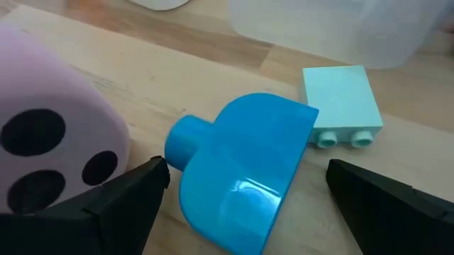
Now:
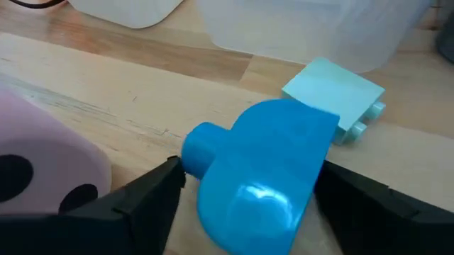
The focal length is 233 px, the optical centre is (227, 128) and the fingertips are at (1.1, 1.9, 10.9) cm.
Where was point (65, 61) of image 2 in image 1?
[83, 37]
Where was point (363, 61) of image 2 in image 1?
[381, 60]
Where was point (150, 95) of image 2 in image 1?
[169, 75]
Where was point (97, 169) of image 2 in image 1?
[120, 139]
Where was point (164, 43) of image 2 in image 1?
[186, 27]
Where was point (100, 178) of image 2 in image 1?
[122, 148]
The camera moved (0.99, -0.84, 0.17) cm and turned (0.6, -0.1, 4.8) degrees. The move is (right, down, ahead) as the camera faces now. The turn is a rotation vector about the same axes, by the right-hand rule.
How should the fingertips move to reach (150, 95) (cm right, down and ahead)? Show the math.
Same point in image 1: (169, 75)
Lens distortion: small
With the camera's turn undone = (169, 75) rotated by (-0.6, 0.1, -4.8) degrees = (165, 83)
Parallax in x = 165 - 150 = 15 px
Pixels from centre = 165 - 227 = -62 px
Depth = (focal length * move right - pixels from centre * move ahead) / parallax = (233 * 0.99 - (-62) * 0.17) / 15 = (230.67 - (-10.54)) / 15 = 241.21 / 15 = 16.1 cm
Right of the camera = (x - centre x) * depth / focal length = (150 - 227) * 16.1 / 233 = -5.3 cm
Down from the camera = (y - centre y) * depth / focal length = (95 - 128) * 16.1 / 233 = -2.3 cm
Offset = (right, down, depth) - fingertips = (-5.3, -2.3, 16.1) - (1.1, 1.9, 10.9) = (-6.4, -4.2, 5.2) cm
Would the fingertips close on that exact spot? no
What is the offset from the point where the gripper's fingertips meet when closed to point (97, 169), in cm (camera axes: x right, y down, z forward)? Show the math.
Same point in image 1: (120, 139)
Lens distortion: small
With the camera's turn undone = (120, 139) rotated by (-0.6, 0.1, -4.8) degrees = (122, 150)
Parallax in x = 122 - 97 = 25 px
Pixels from centre = 122 - 227 = -105 px
Depth = (focal length * move right - pixels from centre * move ahead) / parallax = (233 * 0.99 - (-105) * 0.17) / 25 = (230.67 - (-17.85)) / 25 = 248.52 / 25 = 9.9 cm
Right of the camera = (x - centre x) * depth / focal length = (97 - 227) * 9.9 / 233 = -5.5 cm
Down from the camera = (y - centre y) * depth / focal length = (169 - 128) * 9.9 / 233 = 1.7 cm
Offset = (right, down, depth) - fingertips = (-5.5, 1.7, 9.9) - (1.1, 1.9, 10.9) = (-6.6, -0.2, -1.0) cm
Would the fingertips close on that exact spot? no
